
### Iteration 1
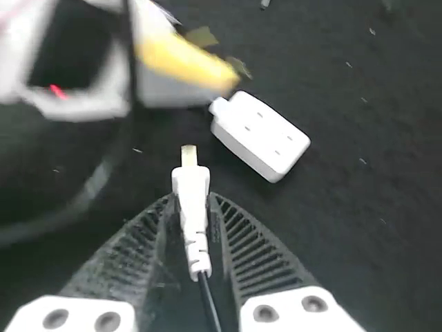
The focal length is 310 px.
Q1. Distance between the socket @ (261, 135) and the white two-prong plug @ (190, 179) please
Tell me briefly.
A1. Best guess: 60 mm.

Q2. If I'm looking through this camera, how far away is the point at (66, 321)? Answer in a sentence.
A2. That's 71 mm.

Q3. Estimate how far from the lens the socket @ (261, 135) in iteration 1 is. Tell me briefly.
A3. Somewhere near 167 mm.

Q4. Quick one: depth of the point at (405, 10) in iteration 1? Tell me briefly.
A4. 238 mm, roughly.


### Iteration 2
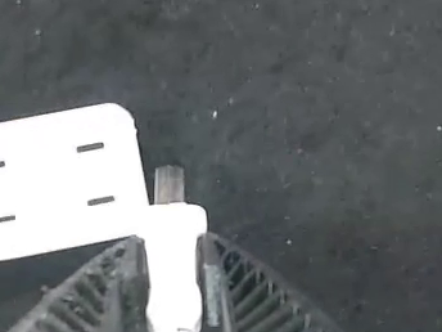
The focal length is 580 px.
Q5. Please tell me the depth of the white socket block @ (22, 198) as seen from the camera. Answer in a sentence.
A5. I'd estimate 134 mm.

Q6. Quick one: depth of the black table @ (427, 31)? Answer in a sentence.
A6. I'd estimate 147 mm.

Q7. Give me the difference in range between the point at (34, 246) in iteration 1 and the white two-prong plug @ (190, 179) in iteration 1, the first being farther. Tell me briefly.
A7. Estimated 34 mm.

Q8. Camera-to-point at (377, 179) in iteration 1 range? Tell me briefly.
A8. Maybe 186 mm.

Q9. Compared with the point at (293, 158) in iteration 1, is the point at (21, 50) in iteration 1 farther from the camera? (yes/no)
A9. no

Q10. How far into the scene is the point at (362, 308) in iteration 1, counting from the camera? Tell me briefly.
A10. Depth: 159 mm.

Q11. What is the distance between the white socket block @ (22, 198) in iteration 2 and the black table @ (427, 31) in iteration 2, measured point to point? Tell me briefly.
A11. About 106 mm apart.

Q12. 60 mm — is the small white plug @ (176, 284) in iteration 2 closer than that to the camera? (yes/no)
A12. no

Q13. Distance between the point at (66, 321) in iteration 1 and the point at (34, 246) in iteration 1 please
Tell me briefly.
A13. Around 103 mm.

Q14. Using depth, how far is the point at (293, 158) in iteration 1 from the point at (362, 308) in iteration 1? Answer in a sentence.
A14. It's about 83 mm.

